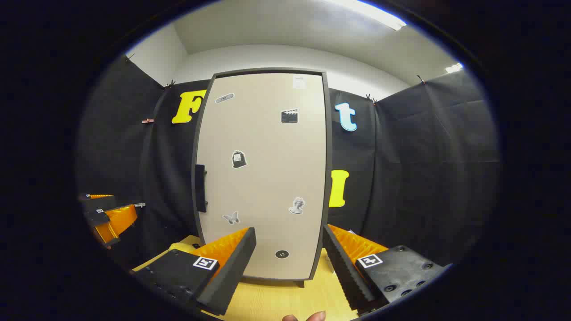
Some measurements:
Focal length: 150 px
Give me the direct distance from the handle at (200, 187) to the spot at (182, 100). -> About 89.3 cm, straight-line.
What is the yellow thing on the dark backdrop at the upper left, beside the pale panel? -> It is a yellow letter F.
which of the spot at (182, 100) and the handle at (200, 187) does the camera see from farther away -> The spot at (182, 100) is deeper.
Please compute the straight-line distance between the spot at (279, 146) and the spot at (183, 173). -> approx 74.4 cm
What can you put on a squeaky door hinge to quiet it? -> A little oil
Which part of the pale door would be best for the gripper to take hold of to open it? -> The dark handle
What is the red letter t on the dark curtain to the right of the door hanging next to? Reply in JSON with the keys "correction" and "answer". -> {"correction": "The letter t is light blue, not red.", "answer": "It is next to the right edge of the pale door panel."}
